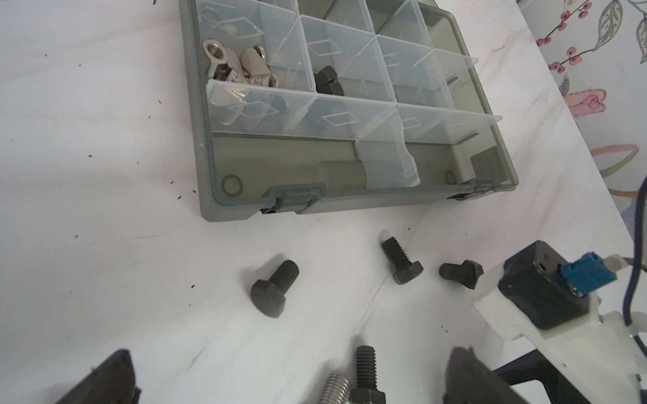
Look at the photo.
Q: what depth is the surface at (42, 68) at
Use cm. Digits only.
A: 18
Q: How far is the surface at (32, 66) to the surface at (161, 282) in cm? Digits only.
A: 15
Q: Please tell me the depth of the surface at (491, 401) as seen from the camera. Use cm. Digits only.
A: 8
